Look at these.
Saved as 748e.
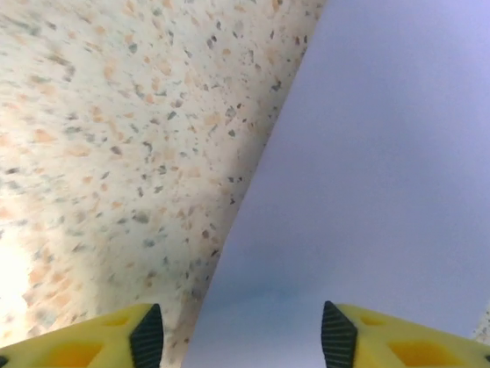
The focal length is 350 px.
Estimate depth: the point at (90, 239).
3.8 inches
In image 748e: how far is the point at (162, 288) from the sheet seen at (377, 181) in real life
3.3 inches
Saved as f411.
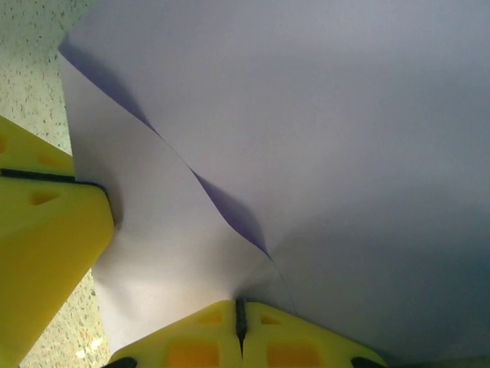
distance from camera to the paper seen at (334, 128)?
2.9 inches
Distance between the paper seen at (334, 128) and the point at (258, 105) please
0.9 inches
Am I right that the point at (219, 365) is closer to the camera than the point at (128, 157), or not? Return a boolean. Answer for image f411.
true
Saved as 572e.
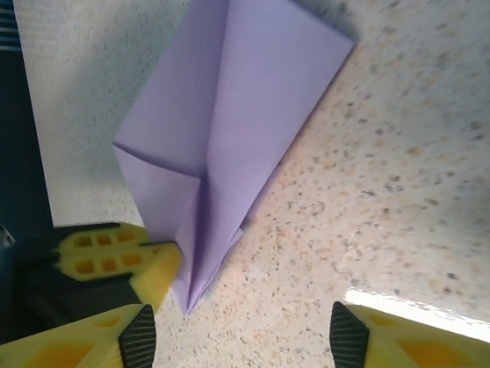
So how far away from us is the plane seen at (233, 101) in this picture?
6.7 inches
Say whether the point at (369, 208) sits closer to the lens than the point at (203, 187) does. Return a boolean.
true
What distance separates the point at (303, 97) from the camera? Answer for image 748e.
4.5 inches
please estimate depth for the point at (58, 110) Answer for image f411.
6.8 inches
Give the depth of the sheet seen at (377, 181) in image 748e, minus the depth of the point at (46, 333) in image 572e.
2.2 inches
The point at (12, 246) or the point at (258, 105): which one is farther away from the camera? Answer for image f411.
the point at (258, 105)
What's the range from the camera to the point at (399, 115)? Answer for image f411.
2.5 inches
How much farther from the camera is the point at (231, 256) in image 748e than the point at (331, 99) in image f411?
1.5 inches
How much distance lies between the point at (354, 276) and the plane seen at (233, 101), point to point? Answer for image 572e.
3.9 inches
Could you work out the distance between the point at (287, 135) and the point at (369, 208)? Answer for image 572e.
1.9 inches
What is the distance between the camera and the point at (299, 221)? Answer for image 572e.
6.3 inches
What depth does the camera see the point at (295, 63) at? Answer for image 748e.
4.4 inches
